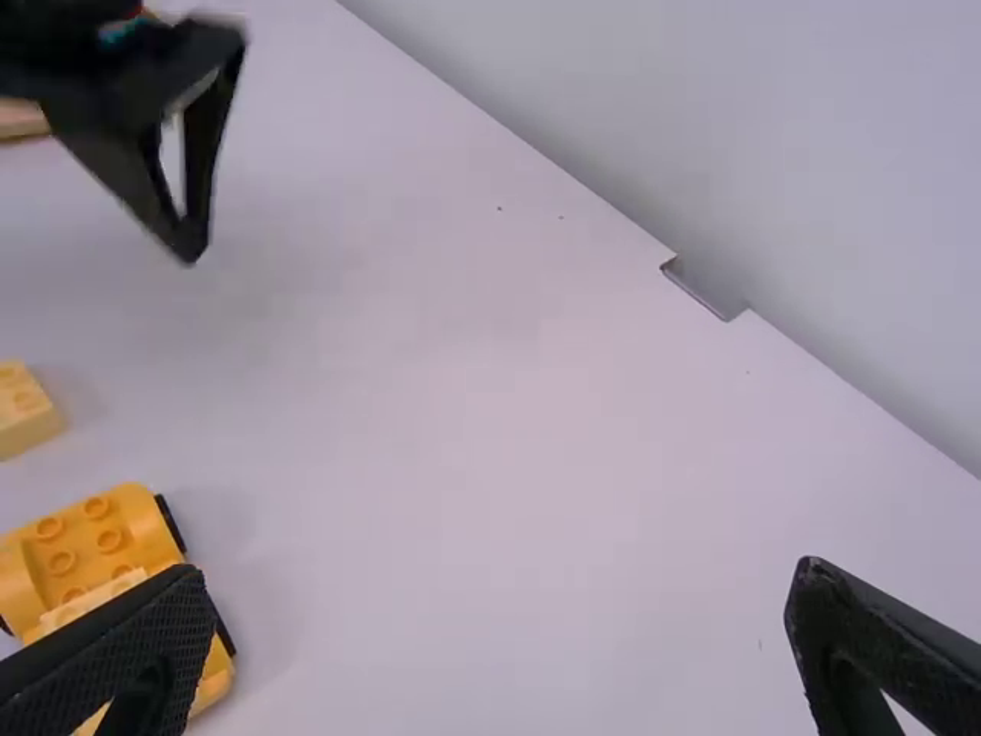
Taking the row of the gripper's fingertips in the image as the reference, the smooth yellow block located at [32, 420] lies above it.
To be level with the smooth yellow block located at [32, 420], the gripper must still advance 154 mm.
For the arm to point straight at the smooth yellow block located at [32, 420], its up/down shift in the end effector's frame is 59 mm down.
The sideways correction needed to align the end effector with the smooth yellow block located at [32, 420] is 203 mm to the left.
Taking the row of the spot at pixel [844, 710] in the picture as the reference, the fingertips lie above it.
